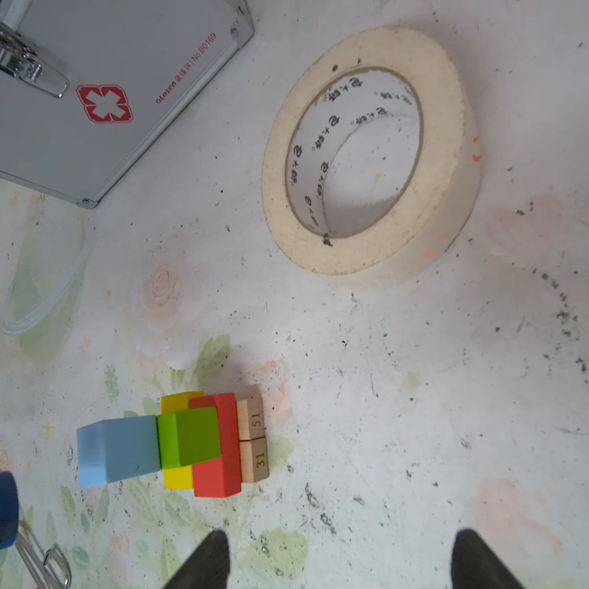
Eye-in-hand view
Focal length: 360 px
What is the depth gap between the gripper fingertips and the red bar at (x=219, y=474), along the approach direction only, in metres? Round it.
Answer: 0.11 metres.
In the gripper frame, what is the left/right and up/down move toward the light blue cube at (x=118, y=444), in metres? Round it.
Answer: Left 0.12 metres, down 0.04 metres.
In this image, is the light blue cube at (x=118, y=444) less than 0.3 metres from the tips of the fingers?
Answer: Yes.
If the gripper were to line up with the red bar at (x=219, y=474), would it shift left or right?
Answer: Left.
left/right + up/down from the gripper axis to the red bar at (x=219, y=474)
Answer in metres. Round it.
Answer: Left 0.07 metres, down 0.08 metres.
